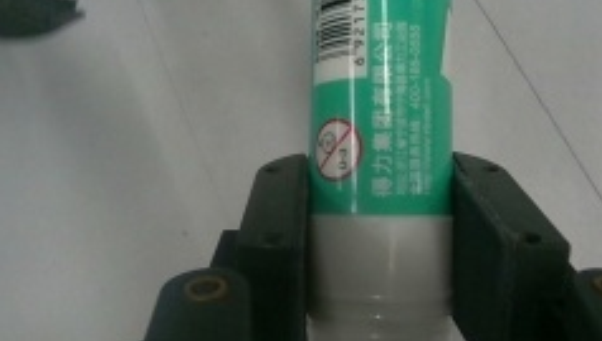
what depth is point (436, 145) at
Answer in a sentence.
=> Point (436, 145) sits 7.5cm from the camera.
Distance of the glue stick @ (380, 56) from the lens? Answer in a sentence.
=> The depth at the glue stick @ (380, 56) is 7.3cm.
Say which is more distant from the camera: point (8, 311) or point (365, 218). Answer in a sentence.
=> Of point (8, 311) and point (365, 218), the more remote from the camera is point (8, 311).
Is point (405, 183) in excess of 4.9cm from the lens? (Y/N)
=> Y.
